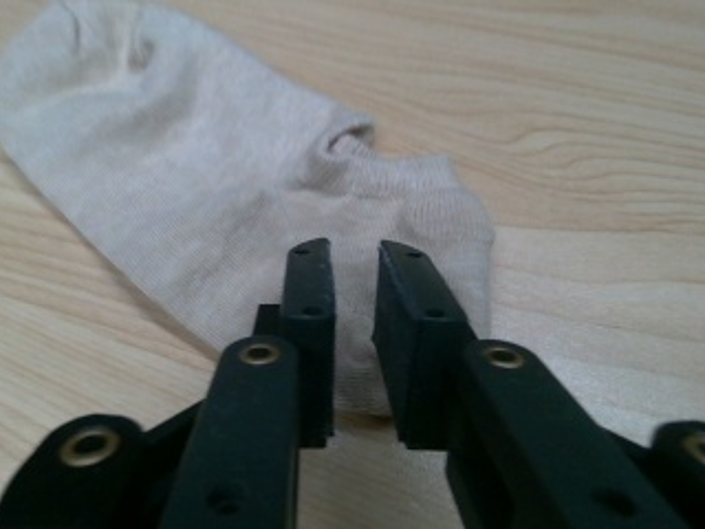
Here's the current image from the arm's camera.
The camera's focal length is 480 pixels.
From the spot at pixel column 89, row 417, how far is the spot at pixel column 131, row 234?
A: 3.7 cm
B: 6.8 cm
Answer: B: 6.8 cm
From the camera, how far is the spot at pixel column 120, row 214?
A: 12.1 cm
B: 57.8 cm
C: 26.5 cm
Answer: A: 12.1 cm
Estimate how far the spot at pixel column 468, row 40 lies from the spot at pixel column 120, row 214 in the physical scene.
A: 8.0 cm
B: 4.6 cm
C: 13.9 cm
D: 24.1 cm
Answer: C: 13.9 cm
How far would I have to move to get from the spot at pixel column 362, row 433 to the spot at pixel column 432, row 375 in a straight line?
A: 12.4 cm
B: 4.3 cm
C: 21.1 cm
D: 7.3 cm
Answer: B: 4.3 cm
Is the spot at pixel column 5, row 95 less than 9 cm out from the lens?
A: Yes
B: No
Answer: B: No
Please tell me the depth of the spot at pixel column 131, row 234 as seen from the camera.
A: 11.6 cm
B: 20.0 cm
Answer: A: 11.6 cm
